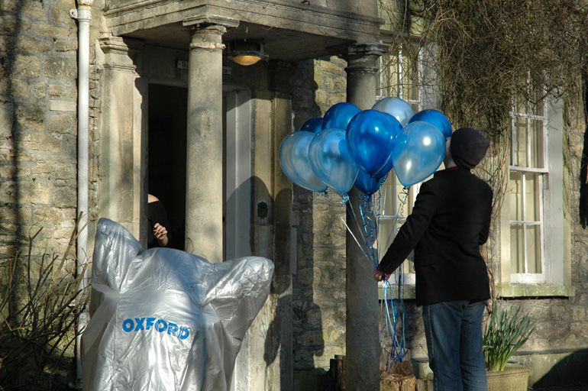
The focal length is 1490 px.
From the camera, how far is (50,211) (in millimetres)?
10867

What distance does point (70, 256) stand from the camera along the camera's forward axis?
11039mm

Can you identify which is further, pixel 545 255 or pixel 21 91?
pixel 545 255

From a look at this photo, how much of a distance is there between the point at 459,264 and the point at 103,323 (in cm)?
208

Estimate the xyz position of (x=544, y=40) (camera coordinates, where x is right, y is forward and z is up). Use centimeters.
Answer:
(279, 1658, 173)

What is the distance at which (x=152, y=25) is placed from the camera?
10.7 meters

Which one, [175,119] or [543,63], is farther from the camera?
[175,119]

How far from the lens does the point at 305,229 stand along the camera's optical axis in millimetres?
13797

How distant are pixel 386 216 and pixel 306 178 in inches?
171

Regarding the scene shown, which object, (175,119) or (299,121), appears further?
(175,119)

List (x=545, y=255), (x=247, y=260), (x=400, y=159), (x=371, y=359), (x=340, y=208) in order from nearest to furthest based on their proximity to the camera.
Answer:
(x=247, y=260)
(x=400, y=159)
(x=371, y=359)
(x=340, y=208)
(x=545, y=255)

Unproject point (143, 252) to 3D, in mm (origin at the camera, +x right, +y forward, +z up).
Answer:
(-802, 7910, -303)

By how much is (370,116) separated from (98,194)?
2731mm

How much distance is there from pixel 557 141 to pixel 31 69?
8.58 meters

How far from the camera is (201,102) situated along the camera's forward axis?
410 inches

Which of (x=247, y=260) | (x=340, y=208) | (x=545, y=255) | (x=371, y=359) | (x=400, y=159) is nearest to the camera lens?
(x=247, y=260)

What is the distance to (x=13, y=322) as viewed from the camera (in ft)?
33.8

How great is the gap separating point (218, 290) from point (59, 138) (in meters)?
3.77

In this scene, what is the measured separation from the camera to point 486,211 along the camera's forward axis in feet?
28.0

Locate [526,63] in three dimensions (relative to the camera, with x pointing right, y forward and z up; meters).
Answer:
(2.53, 16.17, 1.44)

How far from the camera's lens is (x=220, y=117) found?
34.5 ft

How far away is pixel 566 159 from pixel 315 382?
18.6 ft

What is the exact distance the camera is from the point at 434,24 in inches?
596
